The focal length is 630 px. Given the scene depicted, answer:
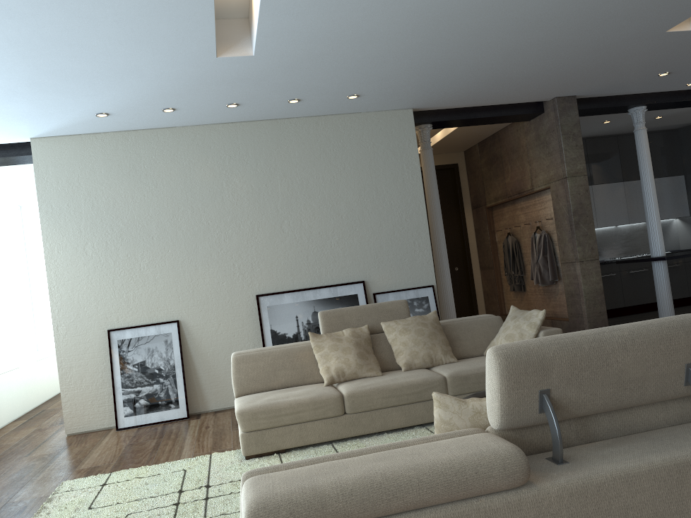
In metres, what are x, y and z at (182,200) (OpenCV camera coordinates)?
(-1.70, -0.62, 6.55)

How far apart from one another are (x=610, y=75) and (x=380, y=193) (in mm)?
2797

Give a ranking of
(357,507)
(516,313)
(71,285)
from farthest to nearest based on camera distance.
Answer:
1. (71,285)
2. (516,313)
3. (357,507)

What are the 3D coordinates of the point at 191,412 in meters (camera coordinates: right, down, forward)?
(-1.58, 1.58, 6.46)

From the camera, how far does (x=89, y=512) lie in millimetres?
3712

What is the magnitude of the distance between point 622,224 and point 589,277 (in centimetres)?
367

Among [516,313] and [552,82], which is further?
[552,82]

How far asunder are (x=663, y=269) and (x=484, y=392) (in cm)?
523

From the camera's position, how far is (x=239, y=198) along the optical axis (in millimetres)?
6660

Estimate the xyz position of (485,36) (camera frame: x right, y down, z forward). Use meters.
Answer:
(1.14, -1.81, 5.09)

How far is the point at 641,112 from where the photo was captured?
319 inches

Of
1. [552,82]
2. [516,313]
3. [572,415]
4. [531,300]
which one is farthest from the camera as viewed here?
[531,300]

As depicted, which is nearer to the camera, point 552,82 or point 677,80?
point 552,82

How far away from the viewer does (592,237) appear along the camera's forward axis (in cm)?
741

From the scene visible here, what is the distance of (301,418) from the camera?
4.46m

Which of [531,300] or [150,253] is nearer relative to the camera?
[150,253]

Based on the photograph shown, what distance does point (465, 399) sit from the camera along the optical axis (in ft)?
6.62

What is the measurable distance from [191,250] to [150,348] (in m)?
1.07

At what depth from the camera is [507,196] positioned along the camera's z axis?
8.94 metres

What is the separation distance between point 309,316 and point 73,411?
2.52 m

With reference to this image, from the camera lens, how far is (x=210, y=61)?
192 inches

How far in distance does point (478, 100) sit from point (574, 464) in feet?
19.4

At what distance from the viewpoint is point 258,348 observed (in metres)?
5.26
